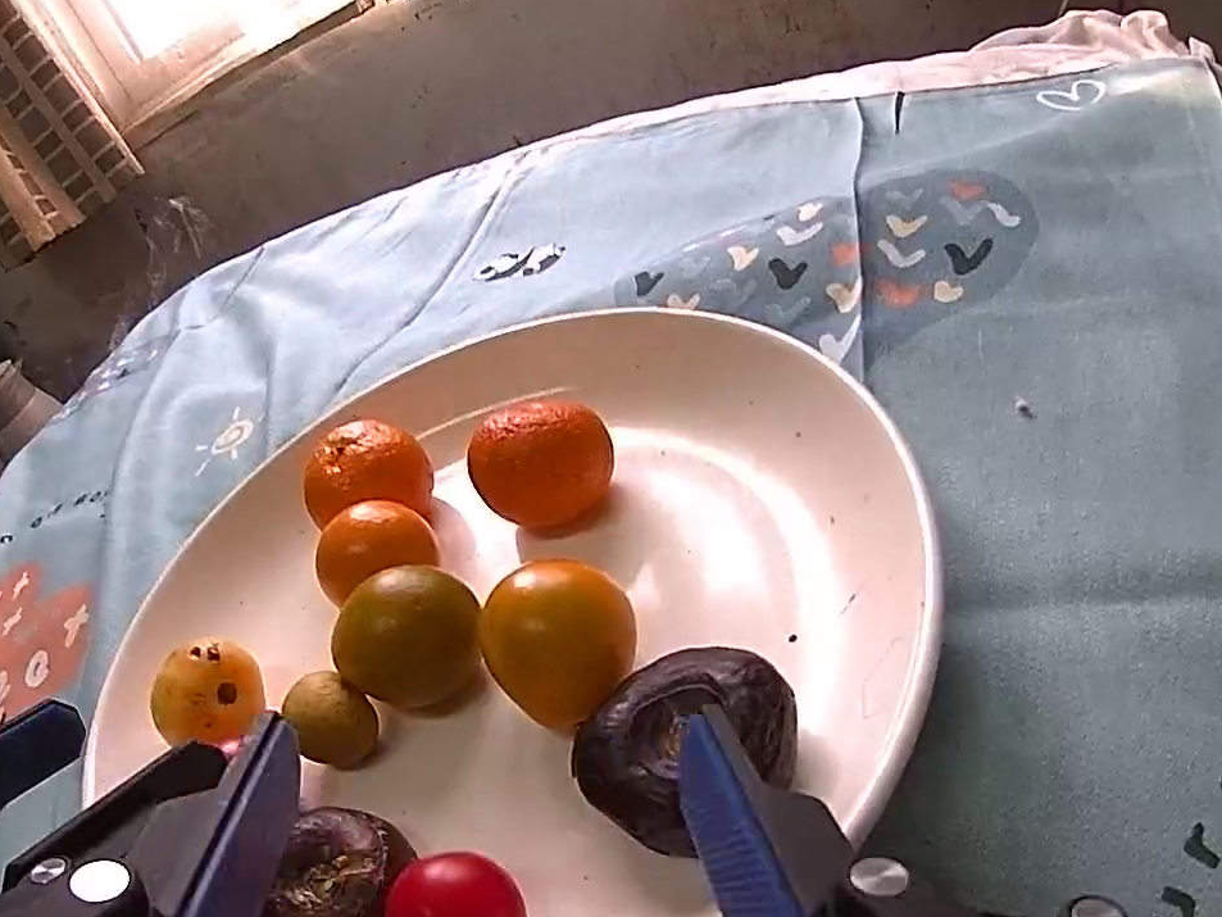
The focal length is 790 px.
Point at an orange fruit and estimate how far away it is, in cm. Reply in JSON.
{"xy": [537, 455], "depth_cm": 23.3}
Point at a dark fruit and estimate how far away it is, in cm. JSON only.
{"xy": [323, 912], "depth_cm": 16.2}
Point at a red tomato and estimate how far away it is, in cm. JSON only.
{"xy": [451, 912], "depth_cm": 14.0}
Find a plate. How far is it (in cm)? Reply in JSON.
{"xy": [764, 518], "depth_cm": 21.5}
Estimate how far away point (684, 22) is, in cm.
80.5
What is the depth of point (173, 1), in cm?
96.3
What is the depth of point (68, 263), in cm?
125.0
